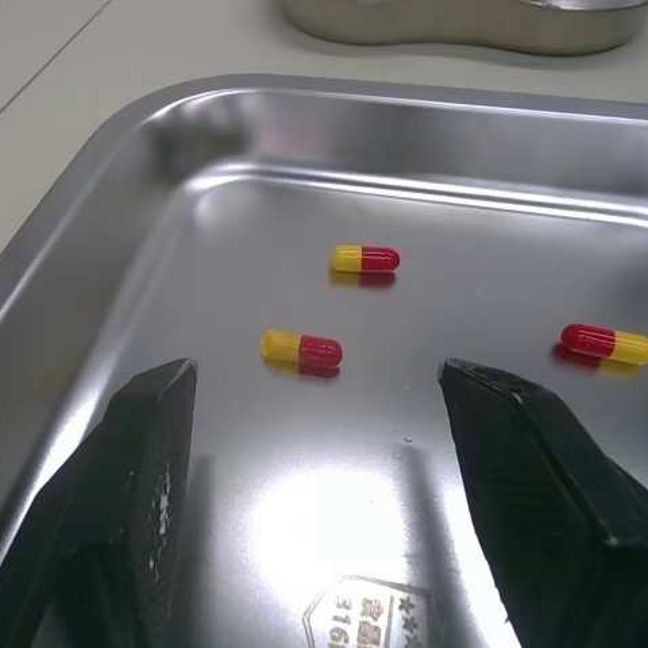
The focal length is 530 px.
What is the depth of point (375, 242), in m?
0.160
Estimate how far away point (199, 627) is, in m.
0.098
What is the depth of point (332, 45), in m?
0.243
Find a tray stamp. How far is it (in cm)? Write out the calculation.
Position in the image: (359, 608)
Edge pixels: (305, 611), (427, 611)
Apparent size = 427 - 305 = 122 px
Actual size ≈ 2.3 cm
Depth = focal length * actual size / apparent size = 530 * 2.3 / 122 = 10.0 cm
